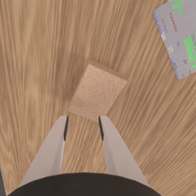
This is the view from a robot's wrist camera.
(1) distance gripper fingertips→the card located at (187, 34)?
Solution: 14.0 centimetres
